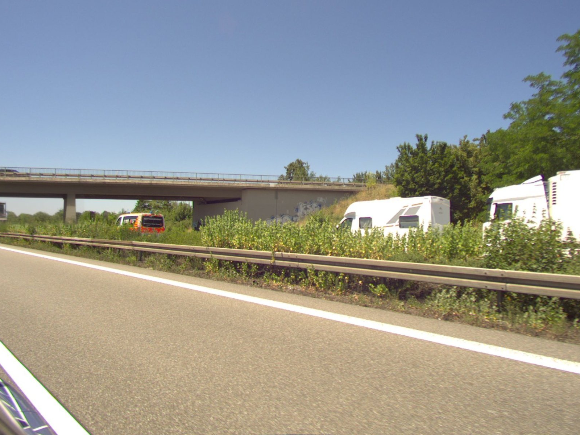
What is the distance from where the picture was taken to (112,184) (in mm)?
40498

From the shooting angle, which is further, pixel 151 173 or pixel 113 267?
pixel 151 173

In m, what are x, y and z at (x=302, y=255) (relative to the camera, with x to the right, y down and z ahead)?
(0.28, 0.83, 8.18)

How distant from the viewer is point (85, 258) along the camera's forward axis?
49.6 ft

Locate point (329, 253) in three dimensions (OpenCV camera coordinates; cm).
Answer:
(83, 73, 757)

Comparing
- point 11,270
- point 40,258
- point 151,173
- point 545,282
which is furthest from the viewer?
point 151,173

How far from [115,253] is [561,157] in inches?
1057

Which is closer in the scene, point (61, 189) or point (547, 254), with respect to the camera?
point (547, 254)

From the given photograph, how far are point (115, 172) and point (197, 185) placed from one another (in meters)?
9.08

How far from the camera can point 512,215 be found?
21.4 ft

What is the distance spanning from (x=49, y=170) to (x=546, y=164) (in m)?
46.2

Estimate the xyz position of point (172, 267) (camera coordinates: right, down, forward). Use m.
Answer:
(-3.76, 1.55, 11.71)

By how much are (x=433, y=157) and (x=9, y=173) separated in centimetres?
4506

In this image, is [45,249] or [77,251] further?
[45,249]

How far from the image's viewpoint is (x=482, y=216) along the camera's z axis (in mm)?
13335

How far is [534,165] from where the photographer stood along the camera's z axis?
79.2ft

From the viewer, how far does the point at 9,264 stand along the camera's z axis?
44.1 feet

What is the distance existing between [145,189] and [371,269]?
1604 inches

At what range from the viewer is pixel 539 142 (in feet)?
85.1

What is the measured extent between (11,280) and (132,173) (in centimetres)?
3389

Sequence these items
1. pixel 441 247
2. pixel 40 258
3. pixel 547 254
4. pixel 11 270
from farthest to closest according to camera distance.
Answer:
pixel 40 258 → pixel 11 270 → pixel 441 247 → pixel 547 254

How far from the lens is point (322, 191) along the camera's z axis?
141 ft

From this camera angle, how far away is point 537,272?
4.83m
